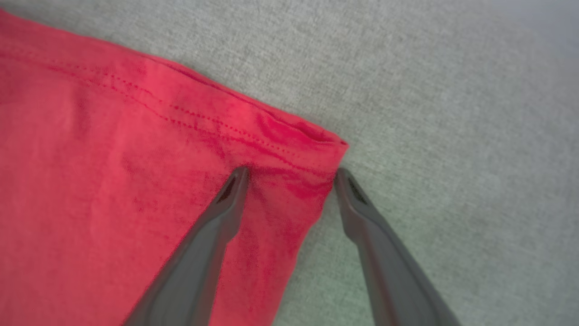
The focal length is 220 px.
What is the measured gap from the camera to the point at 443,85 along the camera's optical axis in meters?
0.10

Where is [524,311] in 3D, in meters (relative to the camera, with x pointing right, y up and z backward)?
(0.122, -0.078, -0.104)

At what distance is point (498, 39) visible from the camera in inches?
3.69

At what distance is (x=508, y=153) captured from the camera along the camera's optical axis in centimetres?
9.7

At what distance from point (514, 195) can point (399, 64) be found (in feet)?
0.27

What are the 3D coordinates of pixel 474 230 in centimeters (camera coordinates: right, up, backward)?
(8.8, -3.3, -10.1)

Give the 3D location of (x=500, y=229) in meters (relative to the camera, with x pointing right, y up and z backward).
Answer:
(0.101, -0.033, -0.100)

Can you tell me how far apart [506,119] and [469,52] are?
0.04 meters

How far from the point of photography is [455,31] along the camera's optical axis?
9.4 centimetres

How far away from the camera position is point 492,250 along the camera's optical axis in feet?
0.33

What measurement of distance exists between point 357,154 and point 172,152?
0.08 meters

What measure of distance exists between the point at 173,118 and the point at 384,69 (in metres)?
0.10

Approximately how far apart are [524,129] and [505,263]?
64 millimetres

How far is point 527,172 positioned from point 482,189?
0.87 inches

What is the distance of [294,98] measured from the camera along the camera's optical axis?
0.321 feet

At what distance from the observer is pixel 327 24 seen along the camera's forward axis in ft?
0.31

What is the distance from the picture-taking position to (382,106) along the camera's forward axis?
0.321 feet

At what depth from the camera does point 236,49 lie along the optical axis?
3.80 inches
